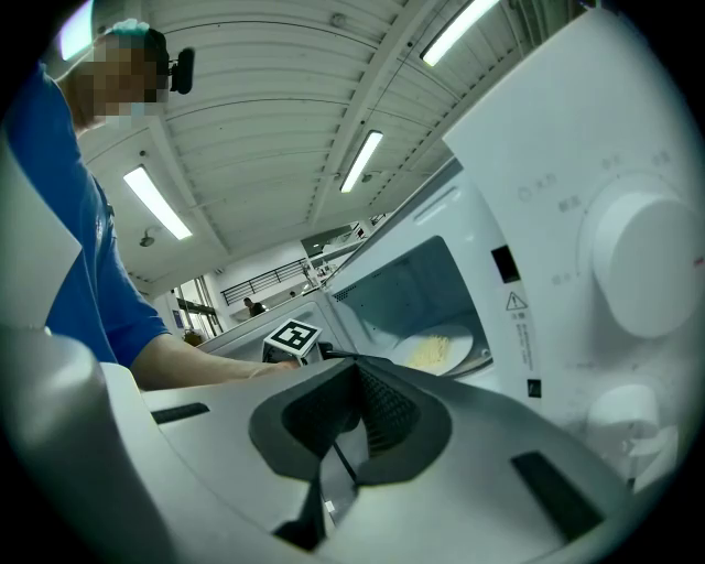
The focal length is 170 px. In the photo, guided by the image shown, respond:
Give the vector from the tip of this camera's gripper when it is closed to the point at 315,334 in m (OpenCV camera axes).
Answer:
(-0.048, 0.028, 0.121)

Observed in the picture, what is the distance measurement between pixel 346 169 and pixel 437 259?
2741 mm

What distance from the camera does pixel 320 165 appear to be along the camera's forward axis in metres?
2.19

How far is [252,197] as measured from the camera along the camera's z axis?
209.5 centimetres

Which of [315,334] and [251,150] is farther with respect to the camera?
[251,150]

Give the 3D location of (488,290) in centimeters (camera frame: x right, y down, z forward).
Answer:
(8.3, 0.8, 8.6)

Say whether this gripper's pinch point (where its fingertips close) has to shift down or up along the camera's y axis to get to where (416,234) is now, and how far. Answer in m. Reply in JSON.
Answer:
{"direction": "up", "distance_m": 0.086}

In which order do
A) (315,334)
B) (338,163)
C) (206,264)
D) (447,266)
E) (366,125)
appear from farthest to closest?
(206,264) → (338,163) → (366,125) → (447,266) → (315,334)

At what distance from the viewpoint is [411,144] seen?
2482mm

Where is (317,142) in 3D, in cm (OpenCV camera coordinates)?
(-46.6, -174.8, 176.4)

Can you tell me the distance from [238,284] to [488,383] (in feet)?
17.10

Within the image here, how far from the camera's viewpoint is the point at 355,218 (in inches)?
151.33

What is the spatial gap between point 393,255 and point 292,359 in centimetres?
17.8

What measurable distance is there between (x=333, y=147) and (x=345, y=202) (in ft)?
5.01

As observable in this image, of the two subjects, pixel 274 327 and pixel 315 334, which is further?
pixel 274 327

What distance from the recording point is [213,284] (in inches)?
154.78

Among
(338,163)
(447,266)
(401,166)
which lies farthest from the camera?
(401,166)

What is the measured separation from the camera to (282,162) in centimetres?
180.5

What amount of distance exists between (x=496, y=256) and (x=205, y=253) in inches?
141.17

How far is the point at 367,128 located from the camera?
1.80 meters

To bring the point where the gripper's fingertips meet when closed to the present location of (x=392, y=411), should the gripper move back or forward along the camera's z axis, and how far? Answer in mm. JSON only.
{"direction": "back", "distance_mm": 38}

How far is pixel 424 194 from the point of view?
9.7 centimetres

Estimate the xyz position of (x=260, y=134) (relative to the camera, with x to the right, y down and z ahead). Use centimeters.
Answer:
(-98.6, -151.3, 128.5)

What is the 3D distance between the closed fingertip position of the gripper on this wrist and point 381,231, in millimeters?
108

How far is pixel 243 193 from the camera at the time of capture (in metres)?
1.93

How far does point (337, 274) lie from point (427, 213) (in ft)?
0.65

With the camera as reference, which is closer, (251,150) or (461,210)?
(461,210)
